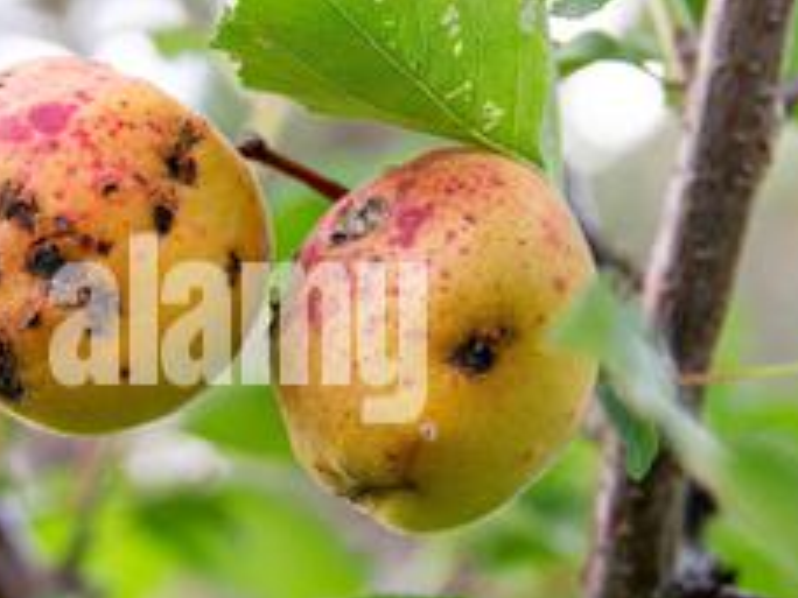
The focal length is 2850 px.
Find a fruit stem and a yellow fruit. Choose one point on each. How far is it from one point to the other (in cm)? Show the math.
Fruit stem: at (292, 169), depth ≈ 32.6 cm
Yellow fruit: at (463, 340), depth ≈ 29.8 cm
Gap in the image plane ≈ 2.6 cm
Depth gap = 32.6 - 29.8 = 2.8 cm
Straight-line distance = √(gap in the image plane² + depth gap²) = √(2.6² + 2.8²) = 3.8 cm
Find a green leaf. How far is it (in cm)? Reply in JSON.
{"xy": [386, 29], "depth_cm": 30.5}
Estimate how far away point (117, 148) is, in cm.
30.5
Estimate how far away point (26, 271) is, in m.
0.303
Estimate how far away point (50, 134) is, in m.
0.305
